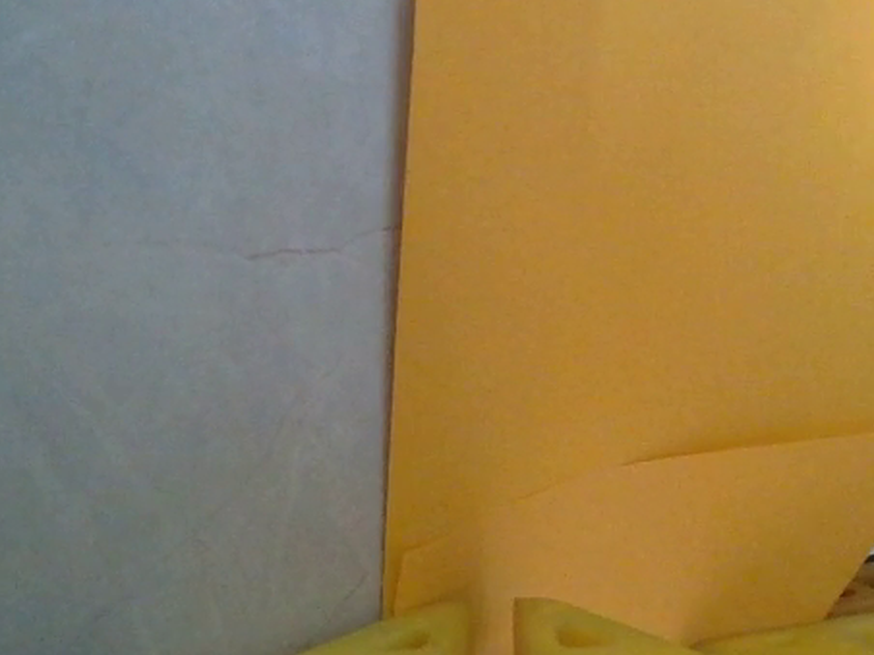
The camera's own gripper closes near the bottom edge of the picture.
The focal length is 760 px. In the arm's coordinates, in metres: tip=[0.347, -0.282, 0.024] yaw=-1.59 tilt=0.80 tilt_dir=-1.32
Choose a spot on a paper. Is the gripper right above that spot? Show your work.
Paper: at (650, 234)
Where the gripper would land: (468, 625)
Error right in the image ≈ 0.029 m
Error up in the image ≈ 0.047 m
Image right, in the arm's axes = (cos(yaw), sin(yaw)) = (cos(-1.59), sin(-1.59)) = (-0.019, -1.000)
Image up, in the arm's axes = (-sin(yaw), cos(yaw)) = (1.000, -0.019)
Move = error right × image right + error up × image up = 0.029 × (-0.019, -1.000) + 0.047 × (1.000, -0.019) = (0.046, -0.030) m
Target = tip + move = (0.347, -0.282) + (0.046, -0.030) = (0.393, -0.312) m
Length of the move = √(0.046² + (-0.030)²) = 0.055 m
Lined up (within 0.02 m)? 0.055 ≥ 0.02, so no
